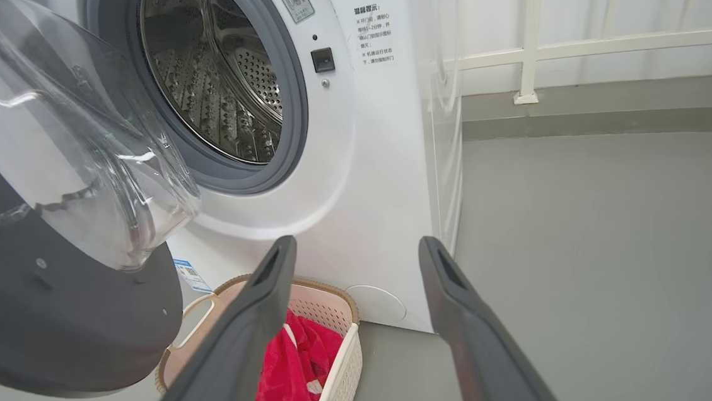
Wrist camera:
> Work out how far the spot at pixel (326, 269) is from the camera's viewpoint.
0.513 meters
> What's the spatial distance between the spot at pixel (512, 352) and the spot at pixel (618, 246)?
0.771 meters
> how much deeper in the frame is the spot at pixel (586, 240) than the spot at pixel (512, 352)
0.606 meters
